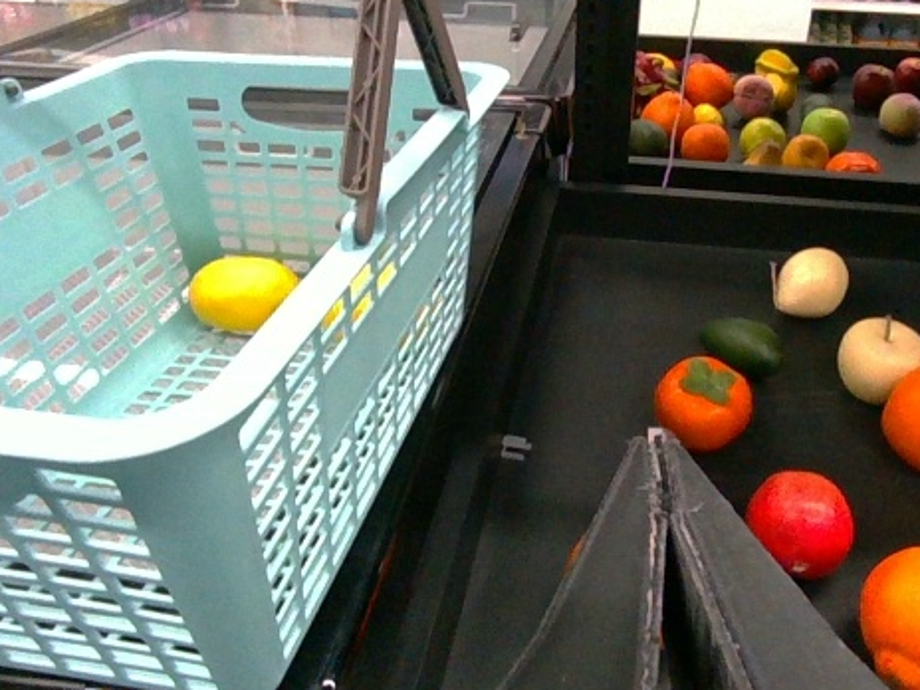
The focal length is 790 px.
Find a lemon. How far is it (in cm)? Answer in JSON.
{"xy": [240, 292], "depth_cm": 55.1}
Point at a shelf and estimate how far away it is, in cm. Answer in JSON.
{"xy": [601, 12], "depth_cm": 93.7}
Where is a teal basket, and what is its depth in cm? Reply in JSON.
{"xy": [246, 609], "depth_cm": 29.0}
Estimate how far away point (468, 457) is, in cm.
59.2
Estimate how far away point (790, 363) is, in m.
0.83
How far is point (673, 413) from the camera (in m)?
0.69
